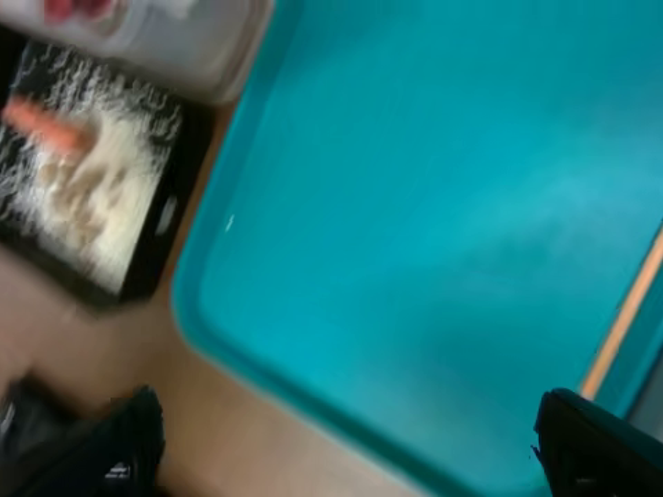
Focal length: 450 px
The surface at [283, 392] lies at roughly 12.7 inches from the camera.
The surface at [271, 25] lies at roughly 12.8 inches from the camera.
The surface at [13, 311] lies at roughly 17.8 inches from the camera.
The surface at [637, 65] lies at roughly 9.5 inches from the camera.
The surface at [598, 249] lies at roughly 9.7 inches from the camera.
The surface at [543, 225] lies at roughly 10.2 inches from the camera.
